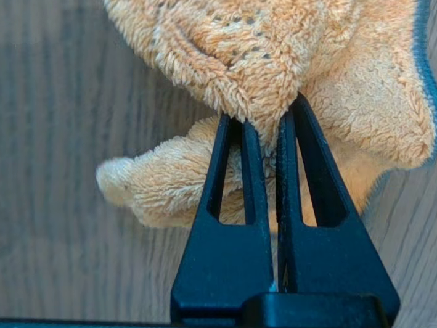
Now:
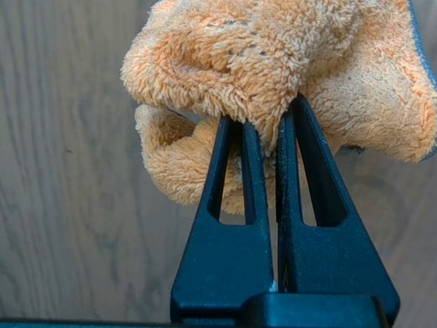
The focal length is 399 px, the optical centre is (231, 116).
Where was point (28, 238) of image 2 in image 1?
out of view
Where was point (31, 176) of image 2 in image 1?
out of view
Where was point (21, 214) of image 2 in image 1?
out of view
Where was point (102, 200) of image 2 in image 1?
out of view
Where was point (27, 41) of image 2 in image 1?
out of view
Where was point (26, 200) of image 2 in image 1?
out of view
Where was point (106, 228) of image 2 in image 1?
out of view
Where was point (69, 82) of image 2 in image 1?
out of view
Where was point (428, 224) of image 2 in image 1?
out of view
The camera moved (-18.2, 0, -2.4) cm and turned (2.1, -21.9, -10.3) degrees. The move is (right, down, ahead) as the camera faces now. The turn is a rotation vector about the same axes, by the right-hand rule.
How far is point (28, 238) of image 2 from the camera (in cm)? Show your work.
Match in image 1: out of view, so can't triangulate
Depth ≈ 41.2 cm
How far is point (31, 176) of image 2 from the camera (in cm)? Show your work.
Match in image 1: out of view, so can't triangulate
Depth ≈ 37.3 cm
